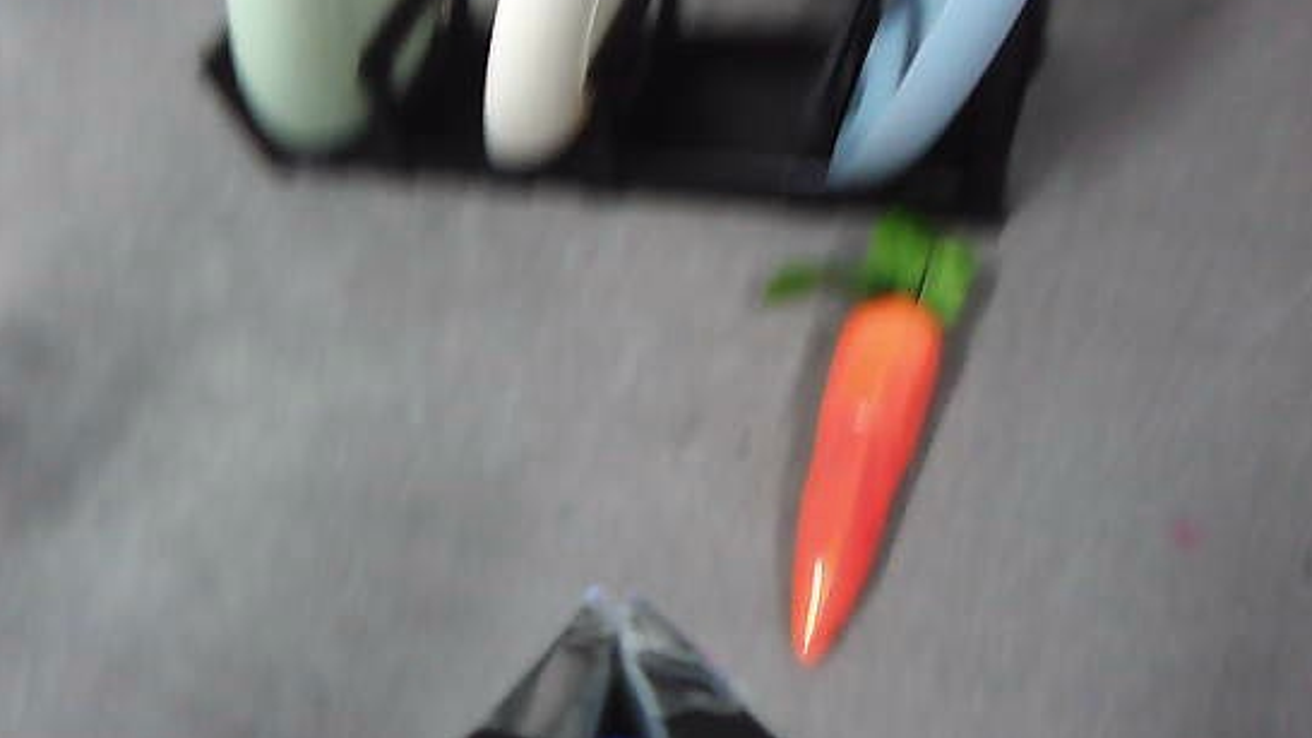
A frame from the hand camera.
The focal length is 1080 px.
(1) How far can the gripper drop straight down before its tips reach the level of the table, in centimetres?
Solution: 24.1
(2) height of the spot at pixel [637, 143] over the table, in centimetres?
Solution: 1.7
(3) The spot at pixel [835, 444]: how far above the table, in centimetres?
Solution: 2.7
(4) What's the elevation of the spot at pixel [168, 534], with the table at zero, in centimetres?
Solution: 0.0
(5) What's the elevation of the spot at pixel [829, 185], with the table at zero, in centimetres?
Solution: 1.7
